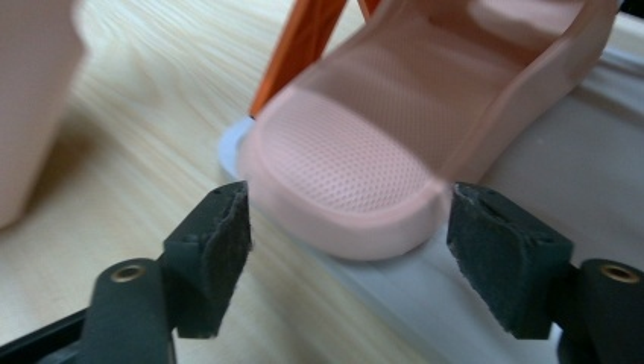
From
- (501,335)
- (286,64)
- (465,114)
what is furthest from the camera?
(286,64)

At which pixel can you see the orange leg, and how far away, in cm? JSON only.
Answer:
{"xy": [299, 46], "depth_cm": 16.1}

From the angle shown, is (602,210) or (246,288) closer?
(246,288)

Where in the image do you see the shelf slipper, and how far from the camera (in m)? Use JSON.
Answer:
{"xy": [357, 166], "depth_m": 0.115}

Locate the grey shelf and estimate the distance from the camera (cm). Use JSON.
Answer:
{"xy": [608, 143], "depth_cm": 17.8}

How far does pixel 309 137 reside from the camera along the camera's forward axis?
124mm

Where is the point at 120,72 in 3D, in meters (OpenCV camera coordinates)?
(-0.123, -0.068, 0.202)

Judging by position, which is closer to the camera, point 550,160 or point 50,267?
point 50,267

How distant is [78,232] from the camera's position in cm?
13.7

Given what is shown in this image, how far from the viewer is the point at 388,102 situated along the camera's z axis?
13.7 cm

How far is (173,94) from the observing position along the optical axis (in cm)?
19.2

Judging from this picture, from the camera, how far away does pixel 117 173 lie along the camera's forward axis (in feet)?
0.511

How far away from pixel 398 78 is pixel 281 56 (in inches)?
2.20

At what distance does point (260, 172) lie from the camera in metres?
0.123

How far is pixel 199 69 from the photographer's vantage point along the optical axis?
8.22 inches

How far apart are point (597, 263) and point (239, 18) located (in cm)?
25.8

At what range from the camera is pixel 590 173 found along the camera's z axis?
163 millimetres

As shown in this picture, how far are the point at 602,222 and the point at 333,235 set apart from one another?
0.127 metres

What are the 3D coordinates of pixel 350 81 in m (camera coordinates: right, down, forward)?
(0.013, -0.044, 0.144)

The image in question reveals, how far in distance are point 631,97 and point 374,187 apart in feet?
0.672
